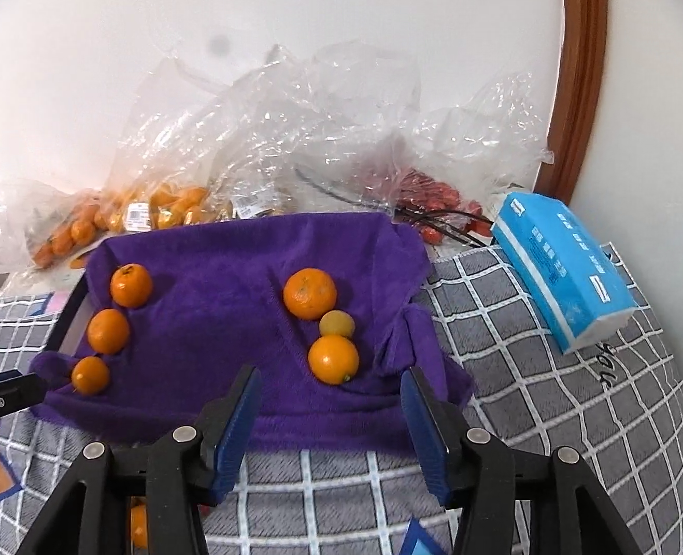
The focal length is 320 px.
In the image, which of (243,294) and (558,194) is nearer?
(243,294)

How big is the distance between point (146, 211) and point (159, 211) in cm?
2.3

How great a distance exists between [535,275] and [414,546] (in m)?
0.240

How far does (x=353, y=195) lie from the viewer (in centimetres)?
33.1

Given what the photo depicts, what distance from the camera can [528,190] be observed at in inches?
17.95

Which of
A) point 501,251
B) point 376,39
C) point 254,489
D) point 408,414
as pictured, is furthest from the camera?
point 376,39

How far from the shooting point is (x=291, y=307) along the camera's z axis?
249 mm

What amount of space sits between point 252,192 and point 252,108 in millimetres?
98

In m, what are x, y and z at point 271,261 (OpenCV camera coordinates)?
(-0.067, -0.016, 0.302)

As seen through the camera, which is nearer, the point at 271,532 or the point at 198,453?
the point at 198,453

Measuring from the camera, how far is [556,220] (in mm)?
251

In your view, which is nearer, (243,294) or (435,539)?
(435,539)

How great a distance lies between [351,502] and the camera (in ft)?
0.518

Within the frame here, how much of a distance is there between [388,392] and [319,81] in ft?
0.836

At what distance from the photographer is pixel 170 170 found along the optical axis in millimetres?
344

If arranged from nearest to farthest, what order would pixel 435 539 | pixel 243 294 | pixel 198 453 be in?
pixel 198 453, pixel 435 539, pixel 243 294

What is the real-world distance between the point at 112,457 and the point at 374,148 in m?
0.291

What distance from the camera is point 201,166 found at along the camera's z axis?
1.148 ft

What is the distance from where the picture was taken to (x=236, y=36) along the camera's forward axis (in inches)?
12.01

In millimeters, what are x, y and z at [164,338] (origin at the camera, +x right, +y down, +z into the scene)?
(-152, 51, 242)

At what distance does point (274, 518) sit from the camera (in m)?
0.149

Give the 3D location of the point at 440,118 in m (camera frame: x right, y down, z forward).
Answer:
(0.141, -0.224, 0.397)

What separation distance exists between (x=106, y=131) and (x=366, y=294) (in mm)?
446
